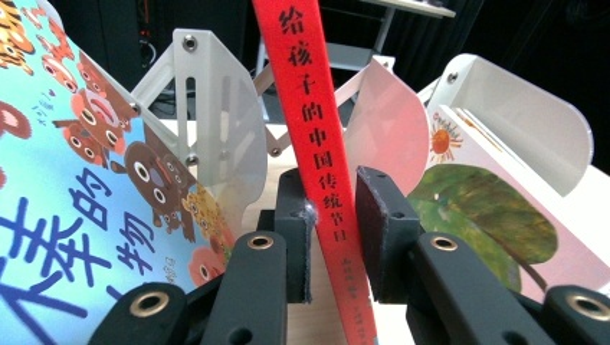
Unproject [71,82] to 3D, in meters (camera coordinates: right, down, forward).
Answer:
(-0.108, -0.042, 0.144)

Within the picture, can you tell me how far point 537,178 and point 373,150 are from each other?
114 millimetres

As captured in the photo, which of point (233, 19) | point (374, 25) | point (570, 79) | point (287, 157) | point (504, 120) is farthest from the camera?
point (374, 25)

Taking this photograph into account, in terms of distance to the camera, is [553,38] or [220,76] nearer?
[220,76]

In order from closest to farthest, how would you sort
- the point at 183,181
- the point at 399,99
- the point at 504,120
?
the point at 399,99, the point at 183,181, the point at 504,120

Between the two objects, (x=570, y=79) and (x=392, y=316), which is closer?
(x=392, y=316)

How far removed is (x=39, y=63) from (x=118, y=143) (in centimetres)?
4.5

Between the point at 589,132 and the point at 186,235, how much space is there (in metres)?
0.253

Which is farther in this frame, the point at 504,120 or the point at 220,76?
the point at 504,120

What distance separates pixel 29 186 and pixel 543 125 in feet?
0.920

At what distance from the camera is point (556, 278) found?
0.589 ft

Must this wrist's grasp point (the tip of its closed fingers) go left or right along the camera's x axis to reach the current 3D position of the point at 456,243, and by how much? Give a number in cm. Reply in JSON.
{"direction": "right", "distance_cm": 2.4}

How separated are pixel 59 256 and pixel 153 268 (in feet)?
0.149

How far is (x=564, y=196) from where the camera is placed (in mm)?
205

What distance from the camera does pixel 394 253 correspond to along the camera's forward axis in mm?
77

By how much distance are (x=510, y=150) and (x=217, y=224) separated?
0.233 meters

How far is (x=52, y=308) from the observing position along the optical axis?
83mm

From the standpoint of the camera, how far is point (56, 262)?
90 mm

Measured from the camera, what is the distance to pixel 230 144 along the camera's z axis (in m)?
0.223

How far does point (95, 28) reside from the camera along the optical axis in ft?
3.795

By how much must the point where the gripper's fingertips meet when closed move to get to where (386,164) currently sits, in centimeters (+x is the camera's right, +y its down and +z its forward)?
(4.3, -1.1, 9.1)

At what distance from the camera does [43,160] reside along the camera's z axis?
10.5 centimetres

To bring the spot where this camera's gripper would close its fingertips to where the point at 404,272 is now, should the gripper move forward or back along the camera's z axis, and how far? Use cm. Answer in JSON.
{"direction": "back", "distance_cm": 3.5}

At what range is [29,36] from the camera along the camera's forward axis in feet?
0.431

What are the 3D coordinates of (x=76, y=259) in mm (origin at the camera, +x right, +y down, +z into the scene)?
(-72, 28, 98)

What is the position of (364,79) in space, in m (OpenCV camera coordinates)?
(0.047, -0.071, 0.240)

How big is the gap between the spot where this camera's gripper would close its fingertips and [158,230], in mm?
95
